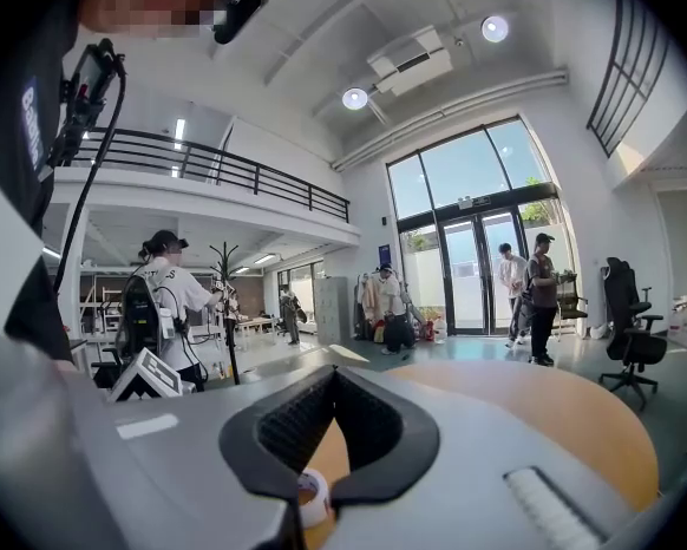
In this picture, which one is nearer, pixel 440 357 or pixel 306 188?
pixel 440 357

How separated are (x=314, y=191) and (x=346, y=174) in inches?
56.38

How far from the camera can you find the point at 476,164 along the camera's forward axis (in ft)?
9.289

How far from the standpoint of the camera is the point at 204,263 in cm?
483.9

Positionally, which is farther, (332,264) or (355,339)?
(332,264)

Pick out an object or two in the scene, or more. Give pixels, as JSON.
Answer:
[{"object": "tape", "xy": [314, 489]}]

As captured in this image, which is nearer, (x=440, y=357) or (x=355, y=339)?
(x=440, y=357)

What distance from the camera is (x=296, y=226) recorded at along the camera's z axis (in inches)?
120.95

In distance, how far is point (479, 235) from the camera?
2.917 metres

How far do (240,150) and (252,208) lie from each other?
1.408 m

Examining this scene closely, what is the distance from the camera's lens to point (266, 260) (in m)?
4.953

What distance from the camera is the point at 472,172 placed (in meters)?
2.898

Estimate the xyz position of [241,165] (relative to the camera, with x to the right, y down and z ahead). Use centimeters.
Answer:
(-175.0, -191.5, 257.9)

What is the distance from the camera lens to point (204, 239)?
3014 mm

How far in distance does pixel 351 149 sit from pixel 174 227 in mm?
4443

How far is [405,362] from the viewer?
2.378 meters

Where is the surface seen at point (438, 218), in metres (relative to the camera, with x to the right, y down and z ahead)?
(1.961, -1.164, 3.395)

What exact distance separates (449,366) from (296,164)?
14.177 ft
